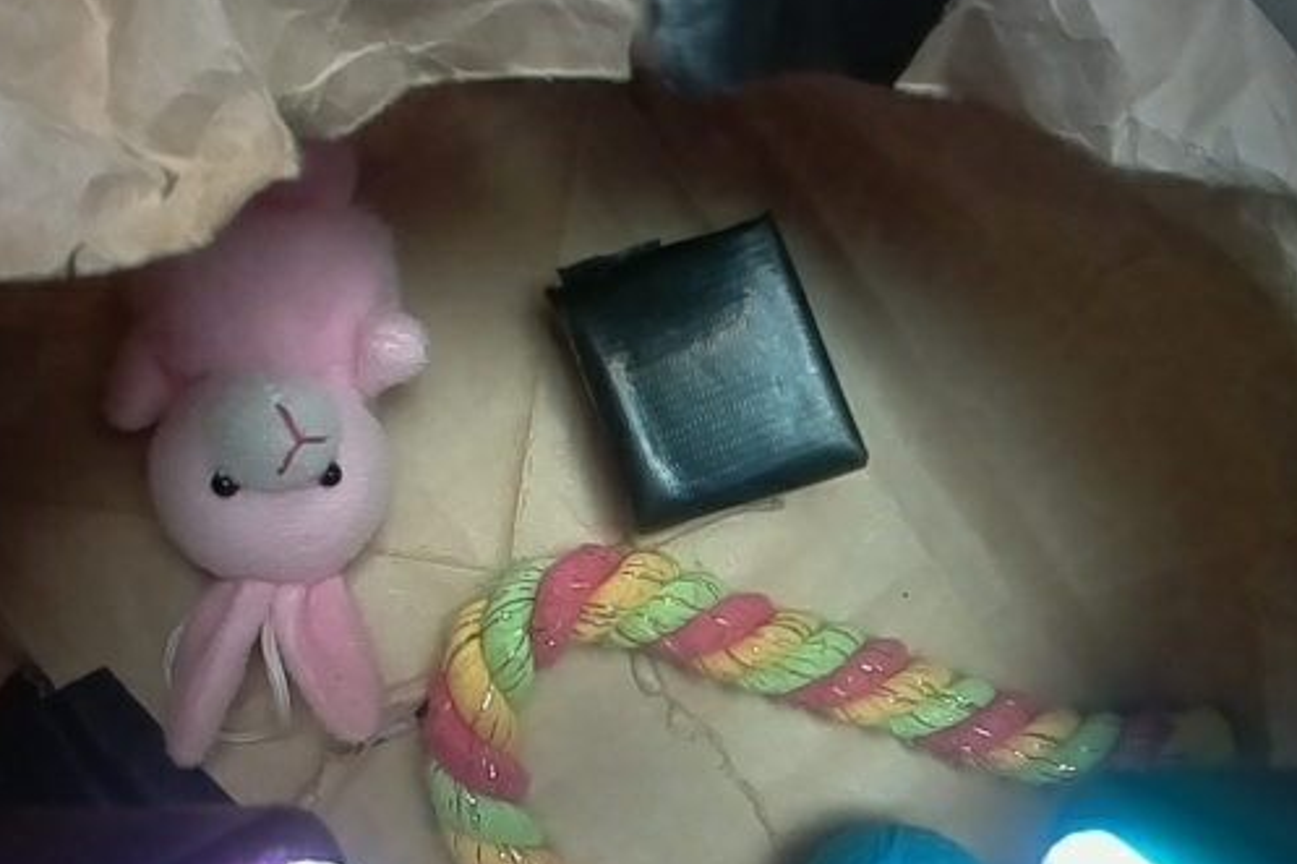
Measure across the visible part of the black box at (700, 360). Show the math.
Real span ≈ 4.8 cm
Edges: (655, 244), (755, 499)
Span in pixels = √((755 - 655)² + (499 - 244)²) = 274 px
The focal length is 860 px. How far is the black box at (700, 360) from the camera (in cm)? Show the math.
Distance from the camera = focal length × real span / span in pixels = 860 × 4.8 / 274 = 15.1 cm
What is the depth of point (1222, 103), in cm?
8.9
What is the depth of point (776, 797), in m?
0.179
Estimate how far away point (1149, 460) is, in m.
0.157
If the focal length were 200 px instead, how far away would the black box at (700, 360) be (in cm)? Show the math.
Distance from the camera = focal length × real span / span in pixels = 200 × 4.8 / 274 = 3.5 cm
